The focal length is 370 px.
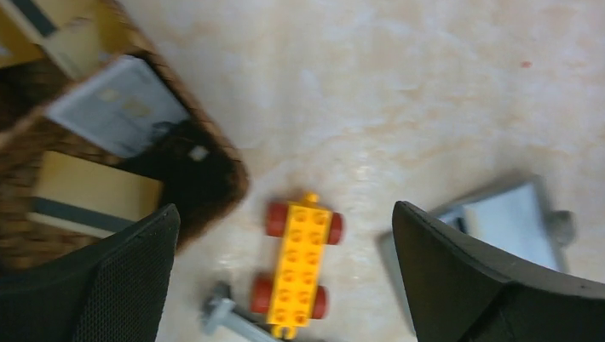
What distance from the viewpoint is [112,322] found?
8.8 centimetres

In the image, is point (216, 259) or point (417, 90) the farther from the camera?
point (417, 90)

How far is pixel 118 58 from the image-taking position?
0.636 feet

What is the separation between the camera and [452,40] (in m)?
0.328

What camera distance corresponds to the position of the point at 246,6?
0.937ft

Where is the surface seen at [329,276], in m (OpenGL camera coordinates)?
(0.023, -0.092, -0.325)

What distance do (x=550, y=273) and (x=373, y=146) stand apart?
9.59 inches

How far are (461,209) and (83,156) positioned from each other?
31.7 cm

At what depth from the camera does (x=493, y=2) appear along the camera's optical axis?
333 mm

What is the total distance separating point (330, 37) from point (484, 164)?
0.185m

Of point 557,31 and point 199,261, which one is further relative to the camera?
point 557,31

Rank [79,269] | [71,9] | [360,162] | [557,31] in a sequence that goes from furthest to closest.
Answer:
[557,31] → [360,162] → [71,9] → [79,269]

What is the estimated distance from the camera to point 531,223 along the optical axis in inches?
13.05

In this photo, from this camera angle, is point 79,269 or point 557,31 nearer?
point 79,269

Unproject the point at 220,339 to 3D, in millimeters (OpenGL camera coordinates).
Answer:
(-70, -142, -309)

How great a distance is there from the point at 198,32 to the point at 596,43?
37.5 centimetres

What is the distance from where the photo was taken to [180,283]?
0.974ft

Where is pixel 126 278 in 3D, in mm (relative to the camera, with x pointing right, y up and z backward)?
(-47, -29, -96)

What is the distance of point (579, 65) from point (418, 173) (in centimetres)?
19.6

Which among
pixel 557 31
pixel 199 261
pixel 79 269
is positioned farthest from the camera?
pixel 557 31

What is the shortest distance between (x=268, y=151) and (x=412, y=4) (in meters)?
0.178

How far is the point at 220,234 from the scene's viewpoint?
300 mm

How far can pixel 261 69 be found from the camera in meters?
0.293
